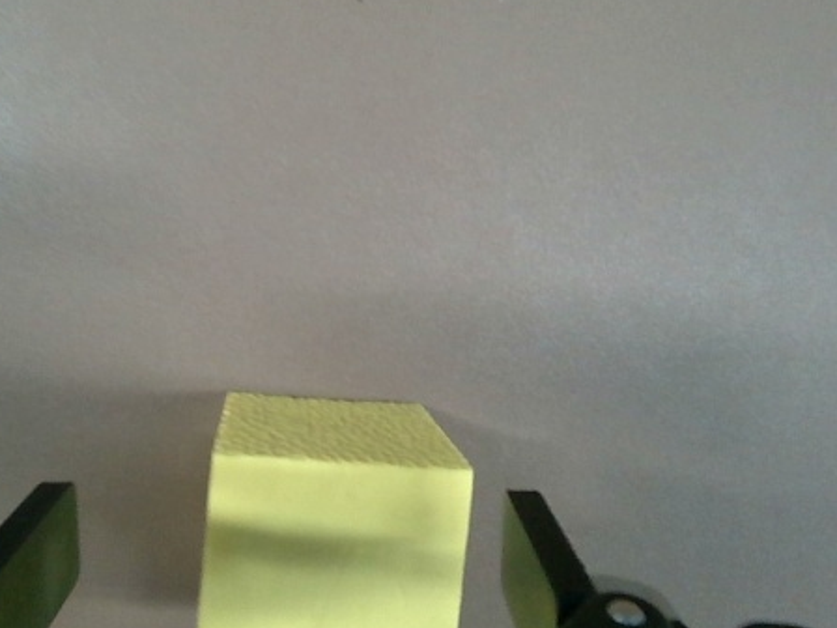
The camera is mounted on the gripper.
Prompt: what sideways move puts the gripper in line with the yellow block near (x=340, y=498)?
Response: 1.1 centimeters to the right.

